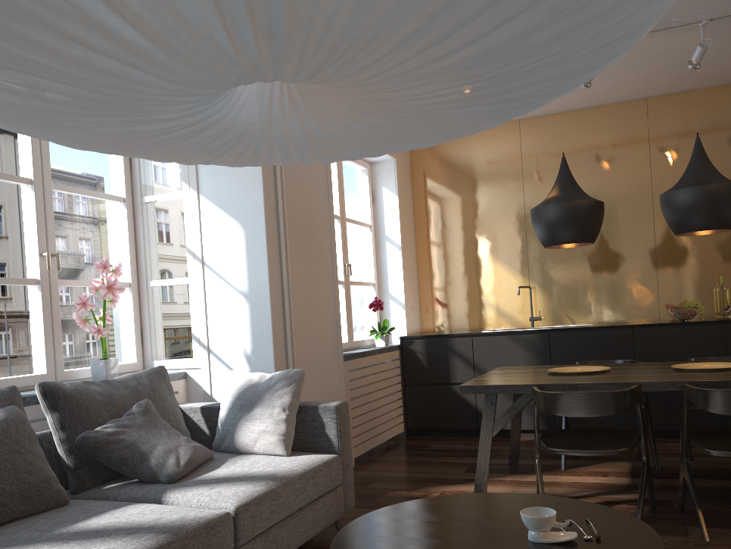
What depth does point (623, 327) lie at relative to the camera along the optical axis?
517 centimetres

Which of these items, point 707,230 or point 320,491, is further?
point 707,230

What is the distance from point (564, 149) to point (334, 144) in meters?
5.02

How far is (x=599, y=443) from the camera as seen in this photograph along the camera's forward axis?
10.4 ft

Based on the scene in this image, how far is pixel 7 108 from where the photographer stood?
1.17 meters

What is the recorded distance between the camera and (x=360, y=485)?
13.8 ft

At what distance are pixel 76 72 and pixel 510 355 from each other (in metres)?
4.86

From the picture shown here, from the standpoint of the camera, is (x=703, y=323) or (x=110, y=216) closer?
(x=703, y=323)

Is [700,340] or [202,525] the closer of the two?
[202,525]

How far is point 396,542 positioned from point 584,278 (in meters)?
4.67

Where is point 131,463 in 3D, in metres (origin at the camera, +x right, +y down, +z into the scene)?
(-0.98, 0.79, 2.75)

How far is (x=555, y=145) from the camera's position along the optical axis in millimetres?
6096

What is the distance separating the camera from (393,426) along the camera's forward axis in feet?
18.6

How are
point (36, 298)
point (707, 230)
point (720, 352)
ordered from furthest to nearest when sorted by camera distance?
1. point (36, 298)
2. point (720, 352)
3. point (707, 230)

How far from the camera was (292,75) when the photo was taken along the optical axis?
1.05 meters

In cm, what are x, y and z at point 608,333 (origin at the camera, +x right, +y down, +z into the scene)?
(189, 46, 519)

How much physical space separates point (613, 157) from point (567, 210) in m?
2.51

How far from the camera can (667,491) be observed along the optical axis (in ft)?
11.9

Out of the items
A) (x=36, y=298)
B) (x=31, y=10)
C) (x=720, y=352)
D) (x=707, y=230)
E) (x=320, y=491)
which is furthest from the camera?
(x=36, y=298)

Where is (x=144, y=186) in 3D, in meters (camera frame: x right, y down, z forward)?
(-5.42, -2.14, 16.58)

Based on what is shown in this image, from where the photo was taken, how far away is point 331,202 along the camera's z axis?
478 cm

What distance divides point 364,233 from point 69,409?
22.2 m

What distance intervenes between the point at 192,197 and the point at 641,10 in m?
3.36
